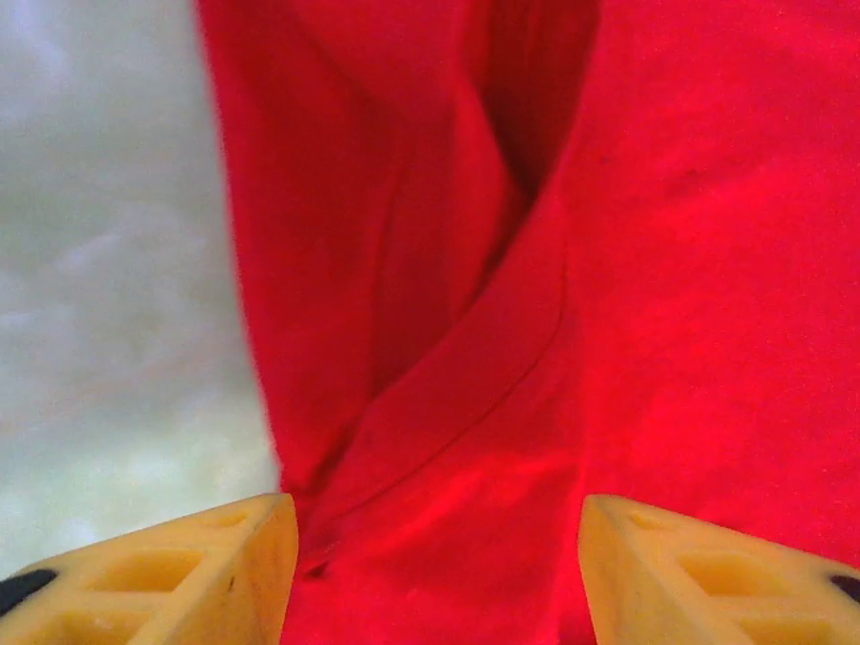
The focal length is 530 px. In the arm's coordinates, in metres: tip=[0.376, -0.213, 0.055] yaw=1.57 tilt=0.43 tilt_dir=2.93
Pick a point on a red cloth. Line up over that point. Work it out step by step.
Red cloth: at (547, 235)
Where the gripper would land: (423, 433)
Error right in the image ~ 0.029 m
Error up in the image ~ 0.048 m
Image right, in the arm's axes = (cos(yaw), sin(yaw)) = (cos(1.57), sin(1.57)) = (0.001, 1.000)
Image up, in the arm's axes = (-sin(yaw), cos(yaw)) = (-1.000, 0.001)
Move = error right * image right + error up * image up = 0.029 * (0.001, 1.000) + 0.048 * (-1.000, 0.001) = (-0.048, 0.029) m
New position = tip + move = (0.376, -0.213) + (-0.048, 0.029) = (0.328, -0.184) m
Length of the move = sqrt((-0.048)**2 + 0.029**2) = 0.056 m
Already lined up (within 0.02 m)? 0.056 >= 0.02, so no
